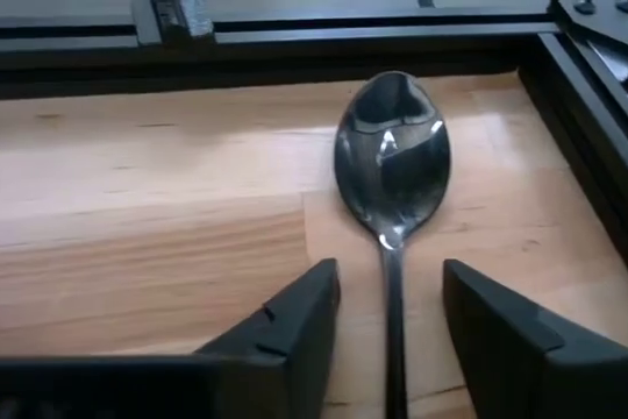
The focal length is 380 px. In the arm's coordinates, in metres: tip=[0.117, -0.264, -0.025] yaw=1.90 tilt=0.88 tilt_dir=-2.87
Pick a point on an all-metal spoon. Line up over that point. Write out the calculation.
All-metal spoon: at (393, 157)
Going straight down, the gripper lands at: (394, 275)
Offset right in the image ≈ -0.003 m
Offset up in the image ≈ 0.026 m
Image right, in the arm's axes = (cos(yaw), sin(yaw)) = (cos(1.90), sin(1.90)) = (-0.323, 0.946)
Image up, in the arm's axes = (-sin(yaw), cos(yaw)) = (-0.946, -0.323)
Move = offset right × image right + offset up × image up = -0.003 × (-0.323, 0.946) + 0.026 × (-0.946, -0.323) = (-0.024, -0.011) m
Target = tip + move = (0.117, -0.264) + (-0.024, -0.011) = (0.093, -0.275) m
Length of the move = √((-0.024)² + (-0.011)²) = 0.026 m
Lined up before the move (within 0.02 m)? 0.026 ≥ 0.02, so no
